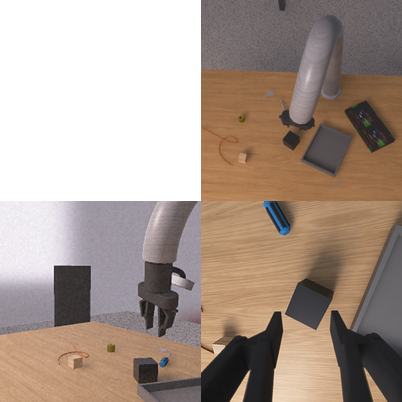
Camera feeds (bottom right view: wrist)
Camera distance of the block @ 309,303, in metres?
0.20 metres
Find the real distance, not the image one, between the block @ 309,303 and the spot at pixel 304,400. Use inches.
9 inches
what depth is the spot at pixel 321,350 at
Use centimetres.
27 centimetres
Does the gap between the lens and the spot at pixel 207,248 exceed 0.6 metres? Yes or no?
no
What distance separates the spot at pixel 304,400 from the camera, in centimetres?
32 centimetres
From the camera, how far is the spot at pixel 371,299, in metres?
0.22 metres
